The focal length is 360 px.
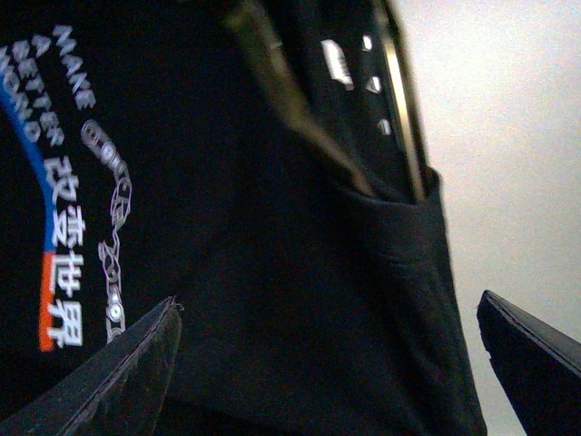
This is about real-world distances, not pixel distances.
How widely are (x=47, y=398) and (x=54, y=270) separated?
9.03 inches

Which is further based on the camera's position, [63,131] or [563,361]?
[63,131]

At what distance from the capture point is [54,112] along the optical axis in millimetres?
244

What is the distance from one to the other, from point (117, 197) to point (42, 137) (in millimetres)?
71

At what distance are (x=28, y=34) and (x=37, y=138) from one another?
6.6cm

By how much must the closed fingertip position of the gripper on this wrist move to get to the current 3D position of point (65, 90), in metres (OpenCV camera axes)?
(-0.158, -0.111, 0.139)

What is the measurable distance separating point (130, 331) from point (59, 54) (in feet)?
0.765

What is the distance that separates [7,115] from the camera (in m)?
0.248

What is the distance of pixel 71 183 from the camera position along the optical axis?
0.815 ft

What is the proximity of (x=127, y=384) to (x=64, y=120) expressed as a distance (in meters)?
0.233

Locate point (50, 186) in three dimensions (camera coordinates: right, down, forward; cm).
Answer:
(-16.9, -2.5, 25.2)

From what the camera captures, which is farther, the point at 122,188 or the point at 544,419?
the point at 122,188

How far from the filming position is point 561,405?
74 millimetres

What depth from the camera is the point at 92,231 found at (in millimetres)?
249

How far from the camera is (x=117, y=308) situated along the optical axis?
245 mm

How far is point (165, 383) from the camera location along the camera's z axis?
0.092 metres

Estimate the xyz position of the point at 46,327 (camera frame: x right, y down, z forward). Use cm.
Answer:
(-17.8, 7.6, 26.0)

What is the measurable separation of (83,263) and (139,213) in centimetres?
6.2

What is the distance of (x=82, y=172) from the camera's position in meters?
0.246

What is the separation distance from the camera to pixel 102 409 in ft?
0.216

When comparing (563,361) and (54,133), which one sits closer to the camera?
(563,361)

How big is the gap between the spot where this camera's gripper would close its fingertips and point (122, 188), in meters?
0.188

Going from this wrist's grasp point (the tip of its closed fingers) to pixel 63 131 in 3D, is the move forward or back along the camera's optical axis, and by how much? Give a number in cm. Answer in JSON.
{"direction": "forward", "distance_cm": 14.5}

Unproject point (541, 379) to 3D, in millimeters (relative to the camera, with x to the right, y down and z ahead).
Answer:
(55, 35, 79)

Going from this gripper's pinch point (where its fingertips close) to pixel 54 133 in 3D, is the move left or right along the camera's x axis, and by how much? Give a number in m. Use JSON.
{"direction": "left", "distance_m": 0.170}
